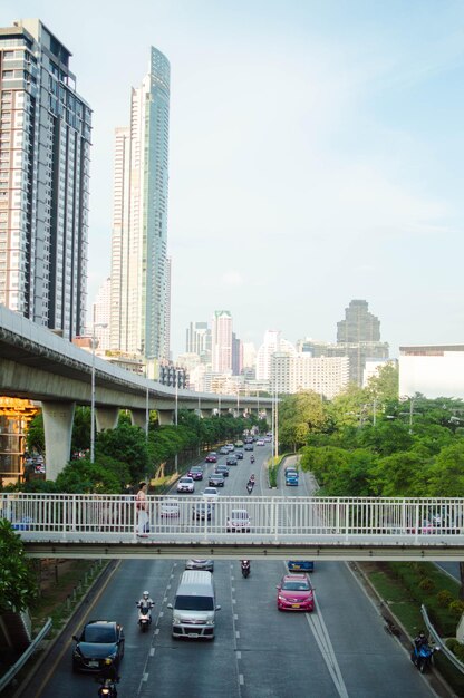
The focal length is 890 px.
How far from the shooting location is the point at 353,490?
43250 mm

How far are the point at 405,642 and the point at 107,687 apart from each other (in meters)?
12.7

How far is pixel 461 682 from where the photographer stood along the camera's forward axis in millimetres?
24516

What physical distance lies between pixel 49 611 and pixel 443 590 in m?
15.3

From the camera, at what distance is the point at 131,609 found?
34000 millimetres

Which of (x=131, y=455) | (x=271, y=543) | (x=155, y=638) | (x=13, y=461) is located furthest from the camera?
(x=13, y=461)

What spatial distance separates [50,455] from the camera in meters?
51.8

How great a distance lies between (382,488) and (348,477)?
2.77 meters

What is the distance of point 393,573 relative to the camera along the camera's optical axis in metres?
40.9

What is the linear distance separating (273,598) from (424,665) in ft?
37.3

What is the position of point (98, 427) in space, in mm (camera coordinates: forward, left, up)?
(75938, 11414, -6734)

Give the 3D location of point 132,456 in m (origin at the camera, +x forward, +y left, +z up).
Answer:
(62.03, 6.98, -7.53)

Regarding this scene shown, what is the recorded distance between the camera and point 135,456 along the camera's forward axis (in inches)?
2438

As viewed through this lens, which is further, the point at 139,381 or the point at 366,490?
the point at 139,381

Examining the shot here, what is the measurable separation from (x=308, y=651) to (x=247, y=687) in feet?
15.3

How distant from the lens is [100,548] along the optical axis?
23016 millimetres

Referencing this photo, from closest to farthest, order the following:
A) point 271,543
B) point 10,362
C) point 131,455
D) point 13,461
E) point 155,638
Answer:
1. point 271,543
2. point 155,638
3. point 10,362
4. point 131,455
5. point 13,461

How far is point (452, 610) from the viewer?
105 feet

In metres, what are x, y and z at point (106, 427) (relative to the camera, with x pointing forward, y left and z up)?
(75.75, 10.72, -6.72)

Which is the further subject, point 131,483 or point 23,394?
point 131,483

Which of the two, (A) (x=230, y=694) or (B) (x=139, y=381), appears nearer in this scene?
(A) (x=230, y=694)

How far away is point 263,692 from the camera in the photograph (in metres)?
24.0

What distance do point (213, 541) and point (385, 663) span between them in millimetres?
8317
